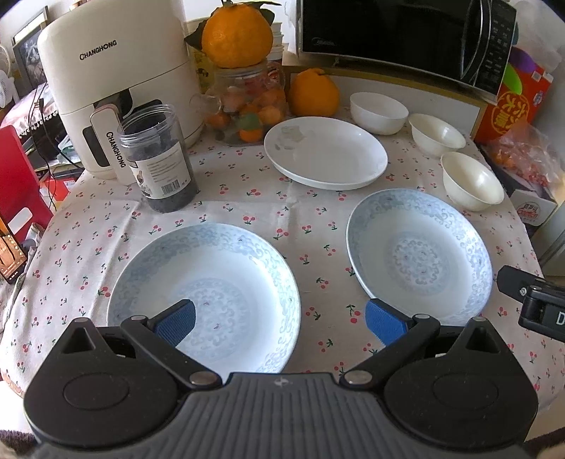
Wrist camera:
Say whether the spot at (x=461, y=282) sits closer to the lens than the spot at (x=165, y=211) does.
A: No B: Yes
Answer: B: Yes
What depth would a depth sensor at the camera report for the spot at (x=137, y=199)?
A: 1243 millimetres B: 2432 millimetres C: 636 millimetres D: 325 millimetres
Answer: D: 325 millimetres
distance camera the spot at (x=227, y=229)
A: 683 millimetres B: 416 millimetres C: 154 millimetres D: 253 millimetres
Answer: D: 253 millimetres
